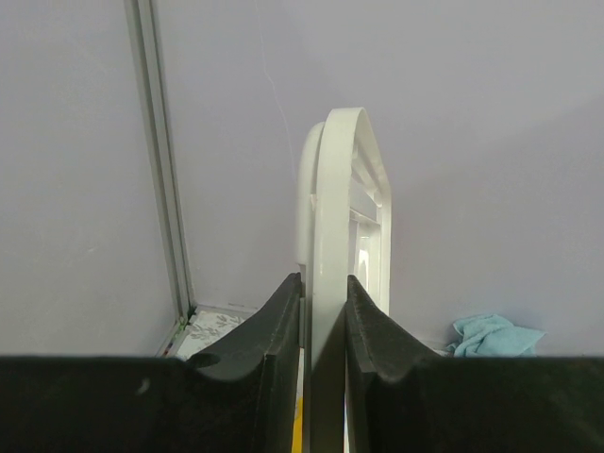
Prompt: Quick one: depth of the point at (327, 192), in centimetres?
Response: Close to 11.7 centimetres.

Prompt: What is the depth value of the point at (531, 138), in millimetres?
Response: The depth is 571 millimetres.

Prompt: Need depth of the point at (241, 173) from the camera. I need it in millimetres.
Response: The depth is 692 millimetres.

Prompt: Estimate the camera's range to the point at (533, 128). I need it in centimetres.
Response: Around 56.5 centimetres.

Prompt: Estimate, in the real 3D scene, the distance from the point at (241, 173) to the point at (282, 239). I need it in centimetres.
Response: It comes to 14.2 centimetres.

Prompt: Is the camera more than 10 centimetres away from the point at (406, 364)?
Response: No.

